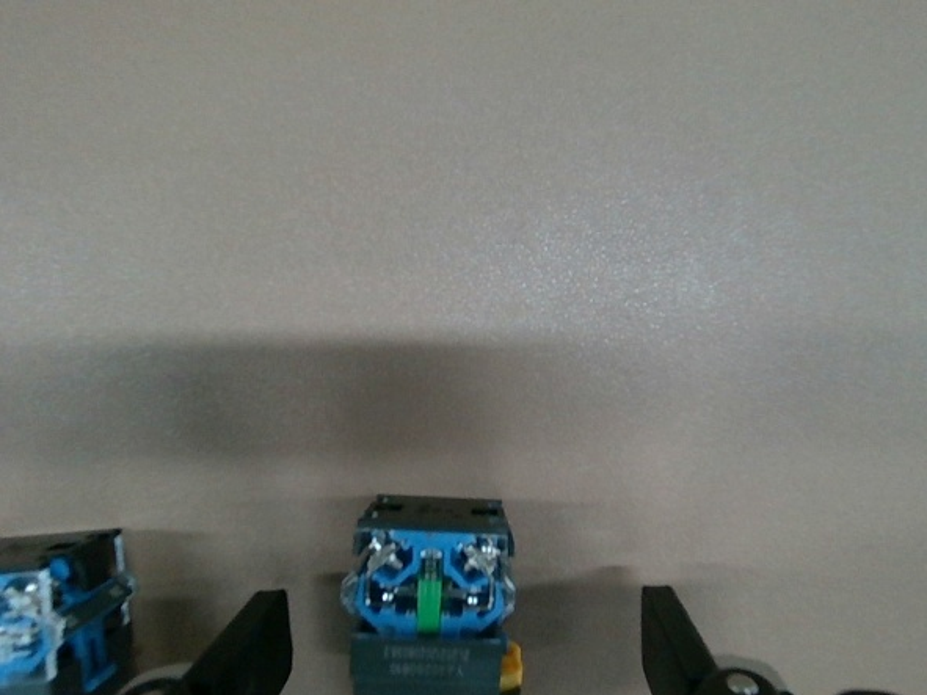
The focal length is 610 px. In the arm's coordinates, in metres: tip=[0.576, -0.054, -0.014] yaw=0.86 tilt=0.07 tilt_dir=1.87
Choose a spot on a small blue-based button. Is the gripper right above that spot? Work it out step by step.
Small blue-based button: at (427, 603)
Where the gripper would land: (465, 599)
Offset right in the image: about -0.008 m
Offset up in the image: about 0.012 m
Image right, in the arm's axes = (cos(yaw), sin(yaw)) = (cos(0.86), sin(0.86)) = (0.652, 0.758)
Image up, in the arm's axes = (-sin(yaw), cos(yaw)) = (-0.758, 0.652)
Move = offset right * image right + offset up * image up = -0.008 * (0.652, 0.758) + 0.012 * (-0.758, 0.652) = (-0.014, 0.002) m
Goal = tip + move = (0.576, -0.054) + (-0.014, 0.002) = (0.562, -0.052) m
Distance to move = sqrt((-0.014)^2 + 0.002^2) = 0.014 m
Lined up (within 0.02 m)? 0.014 < 0.02, so yes
